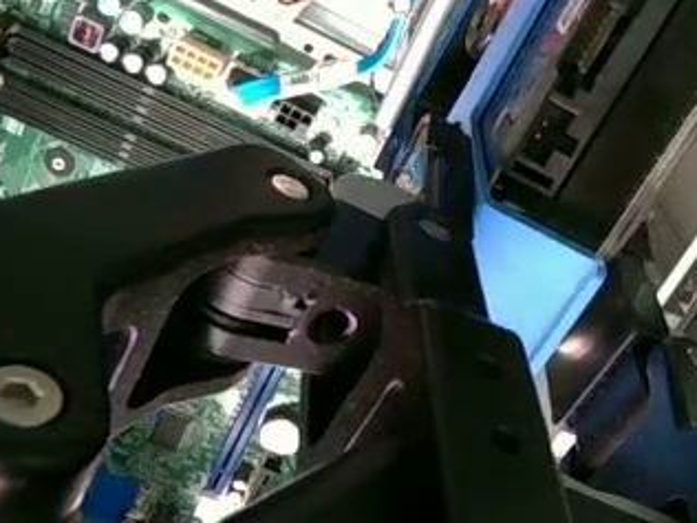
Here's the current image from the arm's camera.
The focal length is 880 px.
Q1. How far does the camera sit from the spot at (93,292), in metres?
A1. approx. 0.081 meters

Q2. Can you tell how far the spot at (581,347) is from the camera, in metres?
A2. approx. 0.141 meters

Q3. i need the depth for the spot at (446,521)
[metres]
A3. approx. 0.071 meters

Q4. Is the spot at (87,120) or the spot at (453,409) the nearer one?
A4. the spot at (453,409)

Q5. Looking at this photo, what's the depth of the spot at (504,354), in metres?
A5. approx. 0.093 meters

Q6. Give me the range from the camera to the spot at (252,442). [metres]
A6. approx. 0.421 meters

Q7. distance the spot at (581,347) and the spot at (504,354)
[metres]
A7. approx. 0.052 meters

